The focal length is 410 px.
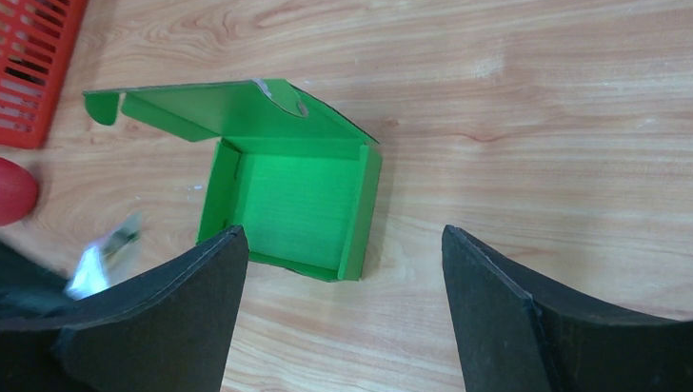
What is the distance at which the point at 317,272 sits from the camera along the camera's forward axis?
254 millimetres

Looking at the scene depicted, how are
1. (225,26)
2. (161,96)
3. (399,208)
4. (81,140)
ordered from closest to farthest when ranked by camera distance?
(161,96), (399,208), (225,26), (81,140)

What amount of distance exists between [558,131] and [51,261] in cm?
48.4

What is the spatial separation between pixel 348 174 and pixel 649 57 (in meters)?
0.17

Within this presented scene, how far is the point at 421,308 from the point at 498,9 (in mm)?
185

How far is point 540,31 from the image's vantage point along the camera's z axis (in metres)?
0.23

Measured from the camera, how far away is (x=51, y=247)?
432mm

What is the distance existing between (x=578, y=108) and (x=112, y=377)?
0.23 m

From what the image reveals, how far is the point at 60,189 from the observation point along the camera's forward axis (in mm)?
448

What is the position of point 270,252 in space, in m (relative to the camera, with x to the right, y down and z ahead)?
(-0.054, 0.040, 0.291)

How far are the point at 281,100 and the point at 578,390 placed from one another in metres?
0.14

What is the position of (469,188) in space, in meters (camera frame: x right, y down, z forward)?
(0.070, -0.004, 0.234)

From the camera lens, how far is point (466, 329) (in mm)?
118

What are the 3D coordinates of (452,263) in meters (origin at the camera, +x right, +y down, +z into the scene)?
(0.034, 0.022, 0.133)

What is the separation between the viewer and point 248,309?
291mm

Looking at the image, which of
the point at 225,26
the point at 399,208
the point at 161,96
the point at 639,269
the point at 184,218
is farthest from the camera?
the point at 225,26

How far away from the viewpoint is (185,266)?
0.10m

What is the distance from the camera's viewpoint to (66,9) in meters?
0.48

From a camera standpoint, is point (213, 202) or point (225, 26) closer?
point (213, 202)

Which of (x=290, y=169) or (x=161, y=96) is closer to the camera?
(x=161, y=96)

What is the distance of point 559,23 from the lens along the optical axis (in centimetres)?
22.8

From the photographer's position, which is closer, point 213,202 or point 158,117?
point 158,117

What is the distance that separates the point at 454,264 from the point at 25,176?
1.681ft
